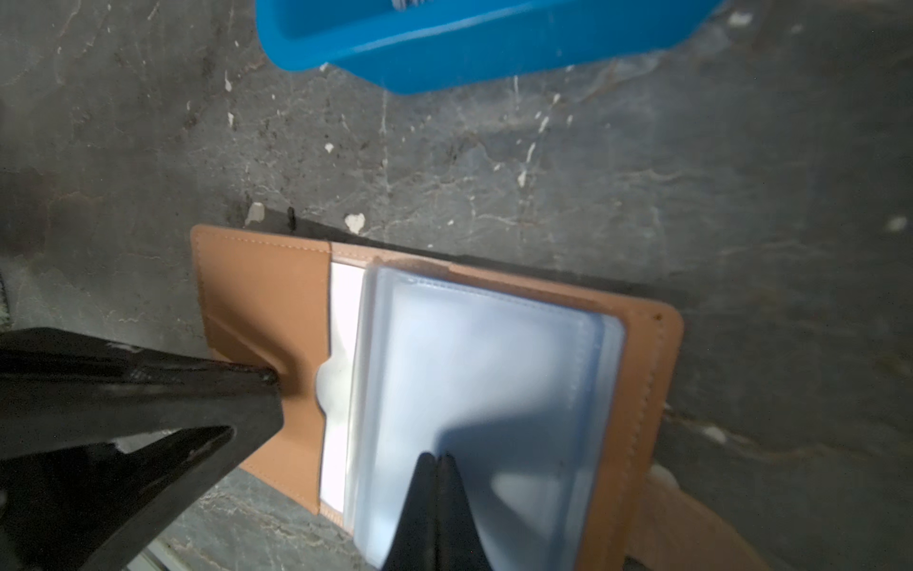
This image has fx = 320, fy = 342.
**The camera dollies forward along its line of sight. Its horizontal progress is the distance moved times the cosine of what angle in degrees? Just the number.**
68

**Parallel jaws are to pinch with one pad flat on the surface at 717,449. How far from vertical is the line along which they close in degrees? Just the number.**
0

